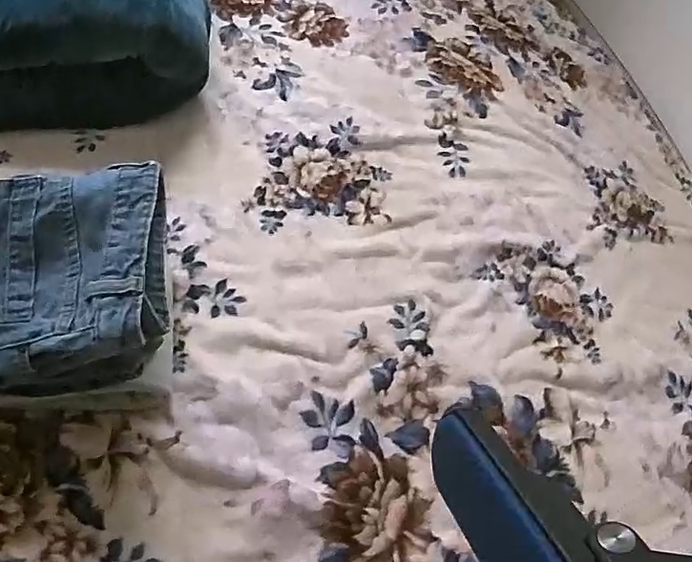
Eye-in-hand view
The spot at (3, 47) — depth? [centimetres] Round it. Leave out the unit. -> 65
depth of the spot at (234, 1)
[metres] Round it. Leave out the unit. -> 1.02
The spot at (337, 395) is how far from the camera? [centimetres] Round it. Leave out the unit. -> 66
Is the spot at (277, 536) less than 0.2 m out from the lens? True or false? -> false
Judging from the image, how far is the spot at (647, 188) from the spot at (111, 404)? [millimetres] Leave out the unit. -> 1000
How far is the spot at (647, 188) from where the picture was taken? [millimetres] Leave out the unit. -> 1031
